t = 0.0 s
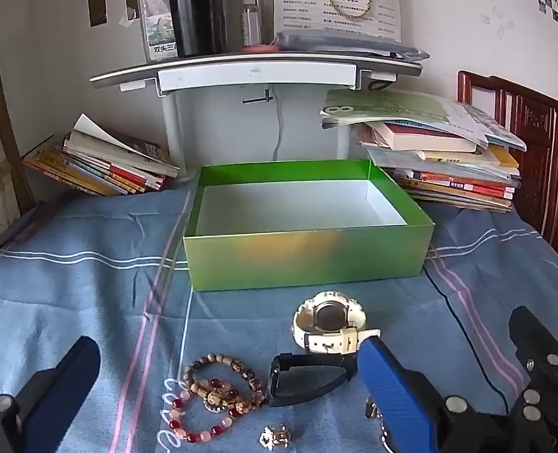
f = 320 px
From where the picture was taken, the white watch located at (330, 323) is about two hundred eighty millimetres away.
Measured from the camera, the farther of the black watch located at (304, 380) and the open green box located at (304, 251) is the open green box.
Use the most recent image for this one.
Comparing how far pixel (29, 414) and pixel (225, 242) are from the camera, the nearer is pixel (29, 414).
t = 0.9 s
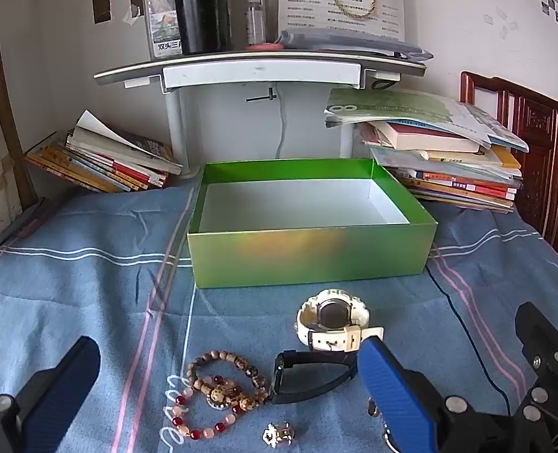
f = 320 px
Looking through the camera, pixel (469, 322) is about two hundred eighty-nine millimetres away.
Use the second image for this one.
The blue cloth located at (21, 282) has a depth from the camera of three hundred twenty-one millimetres.
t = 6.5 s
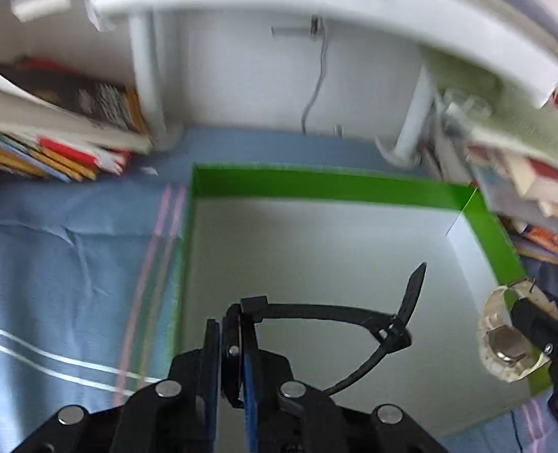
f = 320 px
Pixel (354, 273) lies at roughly two hundred sixty-nine millimetres from the camera.
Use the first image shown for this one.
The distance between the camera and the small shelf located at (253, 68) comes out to three hundred forty-four millimetres.
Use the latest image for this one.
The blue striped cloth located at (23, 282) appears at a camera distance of two hundred ten millimetres.
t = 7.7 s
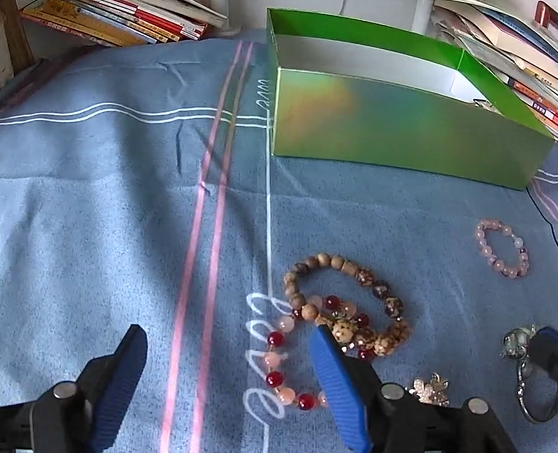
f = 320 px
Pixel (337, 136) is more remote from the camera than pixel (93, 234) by forty-five millimetres.
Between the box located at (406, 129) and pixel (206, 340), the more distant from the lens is the box located at (406, 129).
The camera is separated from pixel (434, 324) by one hundred sixty-two millimetres.
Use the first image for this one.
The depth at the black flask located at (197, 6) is three hundred thirty-four millimetres.
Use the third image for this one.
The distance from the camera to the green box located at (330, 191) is two hundred sixty-two millimetres.
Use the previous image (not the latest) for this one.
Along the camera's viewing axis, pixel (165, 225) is two hundred seventy-seven millimetres out.
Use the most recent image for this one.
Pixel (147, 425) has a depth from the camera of one hundred twelve millimetres.
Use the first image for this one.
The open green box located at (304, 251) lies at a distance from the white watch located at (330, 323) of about seventy-eight millimetres.
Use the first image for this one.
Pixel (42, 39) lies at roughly four hundred seventy-six millimetres from the camera.
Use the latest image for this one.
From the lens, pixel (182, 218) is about one hundred eighty-nine millimetres away.
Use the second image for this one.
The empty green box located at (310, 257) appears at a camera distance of three hundred twenty-seven millimetres.
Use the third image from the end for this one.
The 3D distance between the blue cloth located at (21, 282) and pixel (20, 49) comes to four hundred ninety-six millimetres.
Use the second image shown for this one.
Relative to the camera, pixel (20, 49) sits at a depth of four hundred six millimetres.
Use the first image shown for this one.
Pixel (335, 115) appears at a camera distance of four hundred twenty-seven millimetres.
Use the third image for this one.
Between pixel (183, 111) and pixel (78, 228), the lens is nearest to pixel (78, 228).
